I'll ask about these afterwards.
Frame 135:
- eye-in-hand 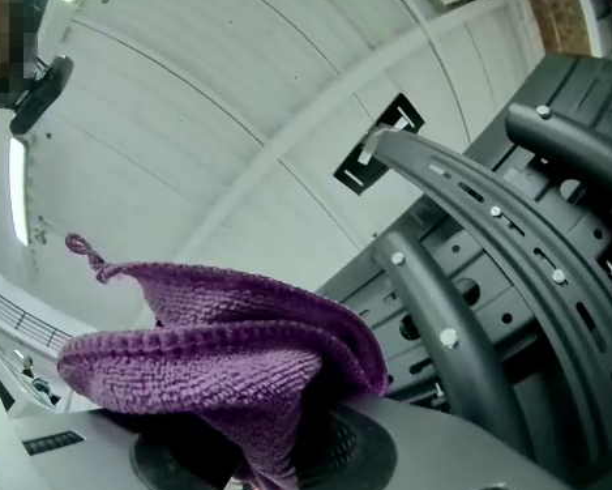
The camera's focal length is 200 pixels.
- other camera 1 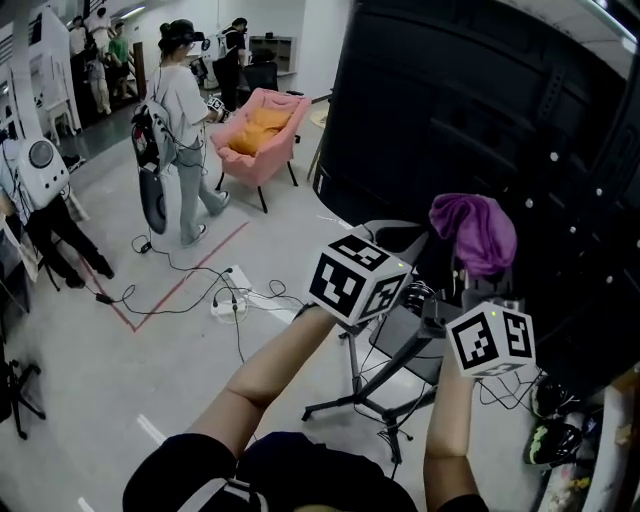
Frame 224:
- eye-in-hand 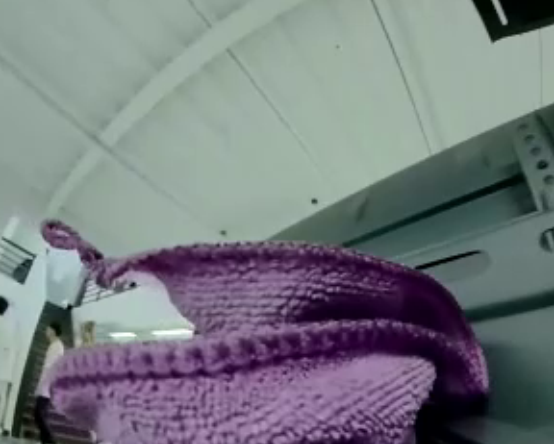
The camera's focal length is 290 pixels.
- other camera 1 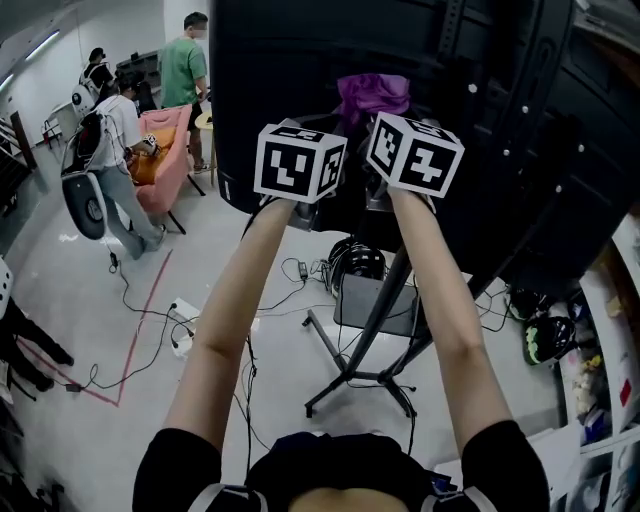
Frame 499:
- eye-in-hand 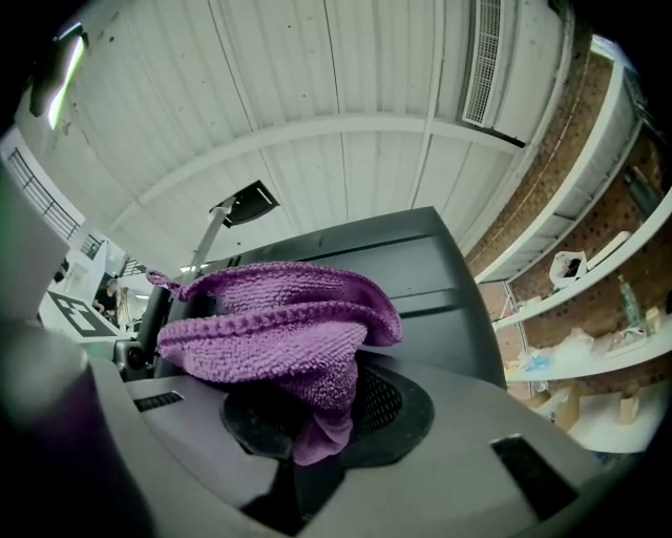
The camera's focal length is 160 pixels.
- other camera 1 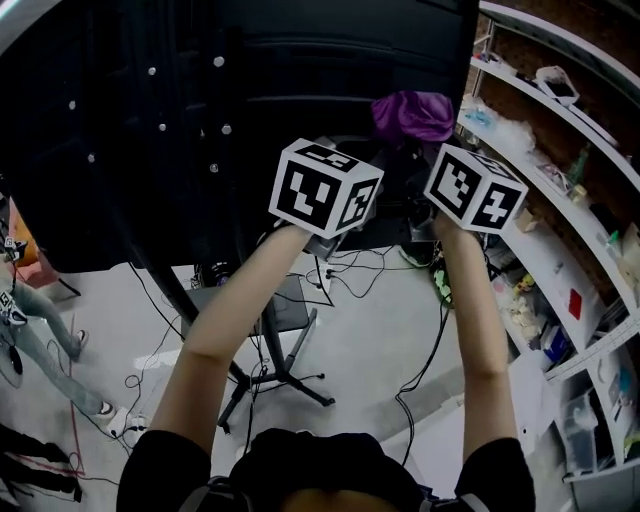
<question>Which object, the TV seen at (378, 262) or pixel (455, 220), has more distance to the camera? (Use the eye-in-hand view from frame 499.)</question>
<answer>pixel (455, 220)</answer>
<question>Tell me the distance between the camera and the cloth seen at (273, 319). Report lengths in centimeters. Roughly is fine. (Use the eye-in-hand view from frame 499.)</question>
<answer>~6 centimeters</answer>
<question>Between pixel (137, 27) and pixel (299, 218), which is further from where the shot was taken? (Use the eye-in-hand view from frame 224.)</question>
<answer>pixel (299, 218)</answer>
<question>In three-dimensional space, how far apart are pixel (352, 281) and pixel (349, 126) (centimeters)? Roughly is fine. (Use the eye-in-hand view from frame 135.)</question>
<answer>~136 centimeters</answer>
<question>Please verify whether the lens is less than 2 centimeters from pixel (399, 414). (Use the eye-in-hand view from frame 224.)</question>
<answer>no</answer>
